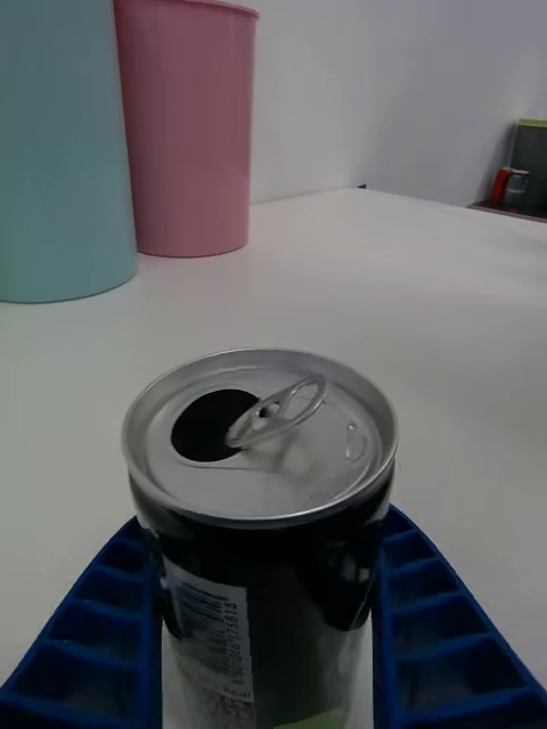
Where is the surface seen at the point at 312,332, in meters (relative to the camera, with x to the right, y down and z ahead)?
(0.032, -0.027, 0.346)

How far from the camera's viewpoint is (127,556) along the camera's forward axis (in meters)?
0.11

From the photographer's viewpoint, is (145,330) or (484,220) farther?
(484,220)

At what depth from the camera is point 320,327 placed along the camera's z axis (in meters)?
0.35

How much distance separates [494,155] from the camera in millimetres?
1340

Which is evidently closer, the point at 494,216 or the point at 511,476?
the point at 511,476

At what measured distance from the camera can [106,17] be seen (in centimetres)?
31.9

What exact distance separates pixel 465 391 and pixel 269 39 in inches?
23.09

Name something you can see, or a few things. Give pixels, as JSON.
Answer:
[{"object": "aluminum can", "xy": [261, 524]}]

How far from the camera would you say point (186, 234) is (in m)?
0.47

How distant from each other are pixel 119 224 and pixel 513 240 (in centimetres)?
50.7

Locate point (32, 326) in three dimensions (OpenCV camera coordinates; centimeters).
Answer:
(-18.1, -3.1, 33.7)

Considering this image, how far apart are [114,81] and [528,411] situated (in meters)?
0.38

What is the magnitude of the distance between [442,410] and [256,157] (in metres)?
0.56

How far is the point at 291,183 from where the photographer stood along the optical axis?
2.488ft

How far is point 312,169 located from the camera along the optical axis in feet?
2.57

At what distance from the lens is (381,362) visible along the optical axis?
309mm

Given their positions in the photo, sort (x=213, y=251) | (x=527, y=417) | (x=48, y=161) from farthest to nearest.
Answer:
(x=213, y=251) > (x=48, y=161) > (x=527, y=417)
